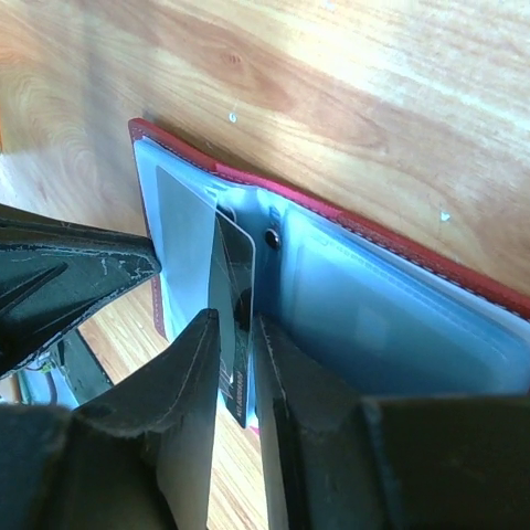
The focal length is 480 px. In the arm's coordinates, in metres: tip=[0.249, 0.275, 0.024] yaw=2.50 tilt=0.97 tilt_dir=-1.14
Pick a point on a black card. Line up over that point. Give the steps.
Black card: pixel (233, 276)
Where the gripper would land: (232, 315)
Offset right in the picture: about 0.001 m
Offset up in the picture: about 0.014 m
Picture right, in the arm's axes = (cos(yaw), sin(yaw)) = (cos(2.50), sin(2.50)) = (-0.801, 0.598)
Picture up, in the arm's axes = (-sin(yaw), cos(yaw)) = (-0.598, -0.801)
Move = offset right * picture right + offset up * picture up = 0.001 * (-0.801, 0.598) + 0.014 * (-0.598, -0.801) = (-0.009, -0.011) m
Target = tip + move = (0.249, 0.275) + (-0.009, -0.011) = (0.240, 0.264) m
Distance to move = sqrt((-0.009)^2 + (-0.011)^2) = 0.014 m
Lined up before the move (within 0.02 m)? 0.014 < 0.02, so yes
